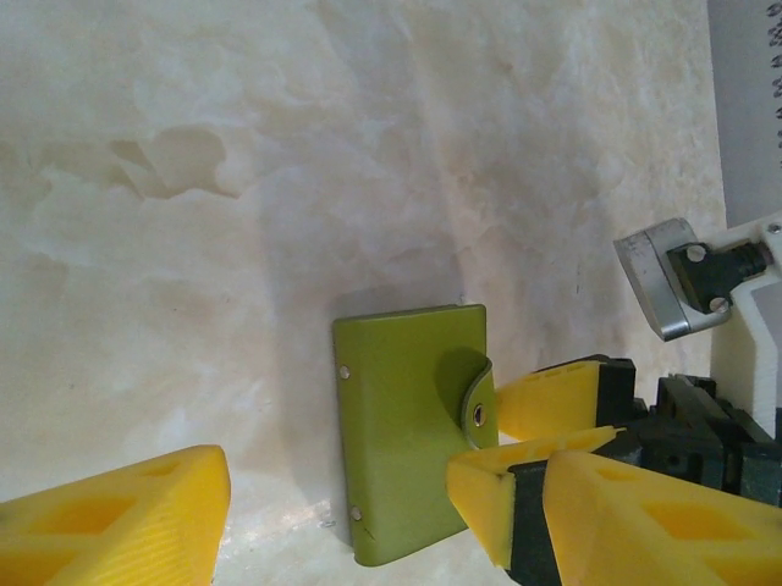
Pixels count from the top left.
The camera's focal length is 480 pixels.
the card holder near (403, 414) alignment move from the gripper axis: right: 1 cm, then down: 7 cm
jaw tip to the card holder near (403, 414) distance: 12 cm
